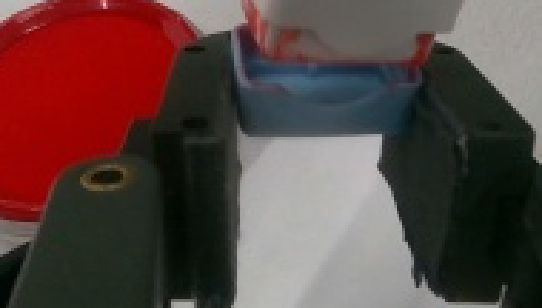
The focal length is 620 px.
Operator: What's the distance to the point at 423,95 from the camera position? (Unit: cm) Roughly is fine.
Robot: roughly 9 centimetres
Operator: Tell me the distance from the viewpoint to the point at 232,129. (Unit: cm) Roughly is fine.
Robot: roughly 9 centimetres
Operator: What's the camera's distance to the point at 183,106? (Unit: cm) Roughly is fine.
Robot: roughly 9 centimetres
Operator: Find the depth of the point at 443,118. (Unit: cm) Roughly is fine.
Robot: roughly 9 centimetres
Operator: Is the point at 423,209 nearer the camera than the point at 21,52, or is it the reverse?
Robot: the point at 423,209
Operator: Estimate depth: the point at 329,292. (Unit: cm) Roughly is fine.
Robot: roughly 14 centimetres
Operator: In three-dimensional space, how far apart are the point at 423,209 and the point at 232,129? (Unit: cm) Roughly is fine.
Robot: roughly 3 centimetres
